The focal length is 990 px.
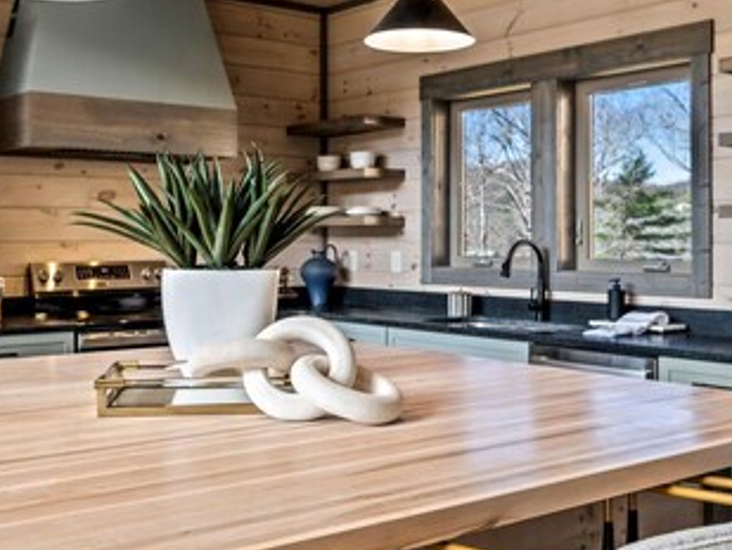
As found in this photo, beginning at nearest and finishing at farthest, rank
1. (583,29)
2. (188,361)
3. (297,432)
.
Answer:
(297,432)
(188,361)
(583,29)

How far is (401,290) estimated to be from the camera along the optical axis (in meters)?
5.03

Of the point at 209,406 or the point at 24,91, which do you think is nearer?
the point at 209,406

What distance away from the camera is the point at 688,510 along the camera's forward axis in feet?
6.92

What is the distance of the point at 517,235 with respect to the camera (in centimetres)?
457

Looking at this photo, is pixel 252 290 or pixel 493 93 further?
pixel 493 93

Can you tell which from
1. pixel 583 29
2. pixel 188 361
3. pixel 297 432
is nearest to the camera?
pixel 297 432

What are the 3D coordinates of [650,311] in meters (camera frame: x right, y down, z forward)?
(1.09, 0.14, 3.86)

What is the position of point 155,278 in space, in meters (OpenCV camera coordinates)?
(-1.03, 0.02, 4.82)

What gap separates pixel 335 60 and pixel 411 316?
1.68 meters

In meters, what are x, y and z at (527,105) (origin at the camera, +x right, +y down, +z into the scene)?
(0.73, -0.77, 4.50)

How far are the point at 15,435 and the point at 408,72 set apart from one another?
3.77 meters

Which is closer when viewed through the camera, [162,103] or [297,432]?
[297,432]

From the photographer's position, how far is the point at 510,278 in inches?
176

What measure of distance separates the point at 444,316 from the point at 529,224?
0.58 metres

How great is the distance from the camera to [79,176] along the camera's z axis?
464cm

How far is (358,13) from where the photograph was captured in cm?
525

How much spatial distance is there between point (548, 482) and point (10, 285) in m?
3.71

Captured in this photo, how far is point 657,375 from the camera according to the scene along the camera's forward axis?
126 inches

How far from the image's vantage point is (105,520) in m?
1.04

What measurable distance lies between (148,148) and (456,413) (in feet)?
10.0

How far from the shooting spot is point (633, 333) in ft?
11.7

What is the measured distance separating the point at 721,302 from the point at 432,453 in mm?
2571
